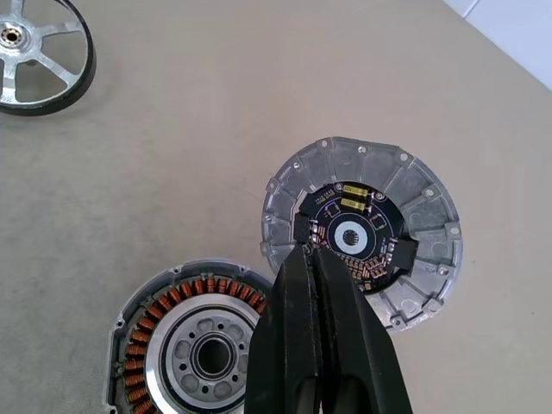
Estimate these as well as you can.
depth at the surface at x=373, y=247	13.5 centimeters
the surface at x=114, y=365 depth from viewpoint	13.2 centimeters
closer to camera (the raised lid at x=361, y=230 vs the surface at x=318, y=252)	The surface at x=318, y=252
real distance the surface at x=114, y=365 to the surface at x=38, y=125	15.6 centimeters
